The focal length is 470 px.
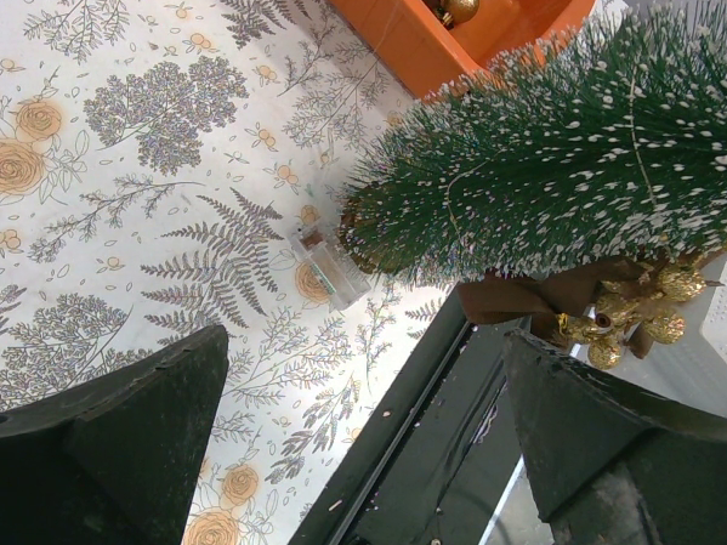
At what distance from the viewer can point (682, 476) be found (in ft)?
0.209

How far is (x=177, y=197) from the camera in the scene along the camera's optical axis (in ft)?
1.236

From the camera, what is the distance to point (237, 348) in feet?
1.239

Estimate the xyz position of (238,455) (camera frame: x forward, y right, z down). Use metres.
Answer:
(0.365, -0.097, 0.142)

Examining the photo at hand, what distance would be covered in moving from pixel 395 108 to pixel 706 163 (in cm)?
38.4

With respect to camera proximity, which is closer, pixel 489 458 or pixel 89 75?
pixel 89 75

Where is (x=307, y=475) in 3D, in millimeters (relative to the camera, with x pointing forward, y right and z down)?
(385, -46, 166)

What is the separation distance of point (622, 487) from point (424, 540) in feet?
1.286

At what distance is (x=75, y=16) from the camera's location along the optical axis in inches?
14.39

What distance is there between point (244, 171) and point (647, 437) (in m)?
0.379

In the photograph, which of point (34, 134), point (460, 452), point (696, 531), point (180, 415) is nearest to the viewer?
point (696, 531)

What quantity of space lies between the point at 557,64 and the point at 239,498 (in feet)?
1.167

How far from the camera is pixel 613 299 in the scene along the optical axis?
0.176 m

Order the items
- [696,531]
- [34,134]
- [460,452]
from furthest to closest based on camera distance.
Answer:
1. [460,452]
2. [34,134]
3. [696,531]

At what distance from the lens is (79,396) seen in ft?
0.289

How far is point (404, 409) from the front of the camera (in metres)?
0.437

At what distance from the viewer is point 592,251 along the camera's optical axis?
15.9 cm

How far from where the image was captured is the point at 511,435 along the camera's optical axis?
47.2cm

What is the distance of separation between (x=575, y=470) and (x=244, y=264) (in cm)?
33.1

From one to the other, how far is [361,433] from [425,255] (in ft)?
0.759

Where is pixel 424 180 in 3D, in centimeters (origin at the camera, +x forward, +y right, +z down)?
(22.4, 2.9, -4.4)

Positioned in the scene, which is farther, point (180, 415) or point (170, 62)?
point (170, 62)

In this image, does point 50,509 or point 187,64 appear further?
point 187,64
